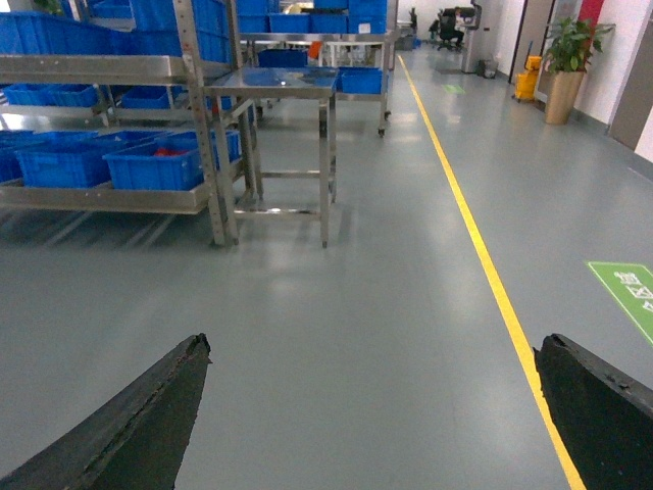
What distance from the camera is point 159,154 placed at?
2.137m

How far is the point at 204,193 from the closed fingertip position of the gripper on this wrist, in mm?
1941

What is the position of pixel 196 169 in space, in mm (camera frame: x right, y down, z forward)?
(-644, -398, 1933)

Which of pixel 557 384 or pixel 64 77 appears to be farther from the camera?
pixel 64 77

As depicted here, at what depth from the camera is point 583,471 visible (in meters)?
0.086

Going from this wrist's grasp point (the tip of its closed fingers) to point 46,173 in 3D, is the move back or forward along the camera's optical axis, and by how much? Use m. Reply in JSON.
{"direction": "forward", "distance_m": 1.769}

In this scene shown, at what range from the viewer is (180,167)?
1.771 metres

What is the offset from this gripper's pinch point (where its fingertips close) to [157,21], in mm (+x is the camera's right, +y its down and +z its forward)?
(-829, -1112, 1805)

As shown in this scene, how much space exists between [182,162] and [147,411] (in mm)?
1865

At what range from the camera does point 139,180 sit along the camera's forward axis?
1.807 metres

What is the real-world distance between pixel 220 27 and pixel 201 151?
780 mm

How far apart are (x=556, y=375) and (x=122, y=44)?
8.268 feet

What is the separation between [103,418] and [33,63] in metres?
1.986

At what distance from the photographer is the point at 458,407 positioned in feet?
4.167

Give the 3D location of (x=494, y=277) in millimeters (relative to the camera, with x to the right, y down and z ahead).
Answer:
(747, 108, 1887)

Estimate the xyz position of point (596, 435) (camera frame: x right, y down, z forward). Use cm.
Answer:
(5.3, 3.7, 8.2)

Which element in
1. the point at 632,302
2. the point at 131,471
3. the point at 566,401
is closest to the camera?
the point at 131,471

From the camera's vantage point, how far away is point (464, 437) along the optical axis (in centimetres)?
118.3

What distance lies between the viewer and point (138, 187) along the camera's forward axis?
1.824m

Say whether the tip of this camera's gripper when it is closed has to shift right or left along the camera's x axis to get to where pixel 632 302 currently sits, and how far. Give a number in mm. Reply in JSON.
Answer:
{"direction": "right", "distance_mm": 1270}

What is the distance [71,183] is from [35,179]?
0.574ft

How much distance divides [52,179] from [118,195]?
35.1 cm

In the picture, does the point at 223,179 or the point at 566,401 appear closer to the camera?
the point at 566,401

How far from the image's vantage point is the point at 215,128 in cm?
180.5

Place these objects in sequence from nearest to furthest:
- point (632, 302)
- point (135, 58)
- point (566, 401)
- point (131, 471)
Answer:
point (131, 471) → point (566, 401) → point (135, 58) → point (632, 302)

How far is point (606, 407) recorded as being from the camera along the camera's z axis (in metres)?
0.079
